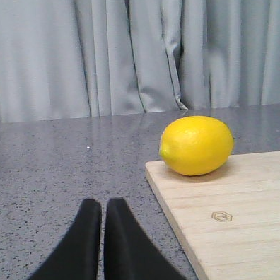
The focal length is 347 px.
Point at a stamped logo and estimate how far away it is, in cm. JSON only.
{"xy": [222, 216], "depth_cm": 30.3}
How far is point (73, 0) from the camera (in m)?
0.699
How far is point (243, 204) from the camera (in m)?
0.323
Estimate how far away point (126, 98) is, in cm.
74.2
